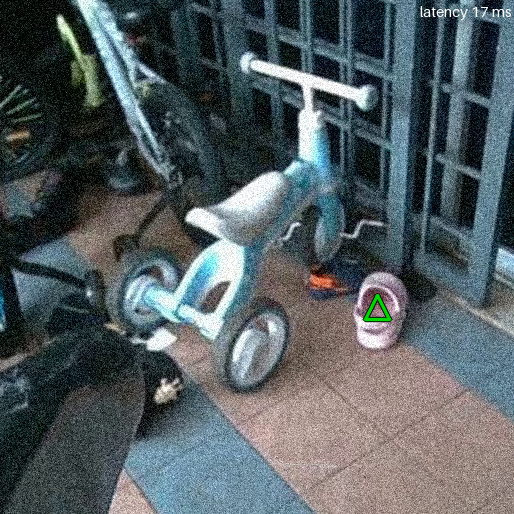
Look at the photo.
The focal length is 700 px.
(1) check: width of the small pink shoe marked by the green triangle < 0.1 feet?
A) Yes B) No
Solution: B
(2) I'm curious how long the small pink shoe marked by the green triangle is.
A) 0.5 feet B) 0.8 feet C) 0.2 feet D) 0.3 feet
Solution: A
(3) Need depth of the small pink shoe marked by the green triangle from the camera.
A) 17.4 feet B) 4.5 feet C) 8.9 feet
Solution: B
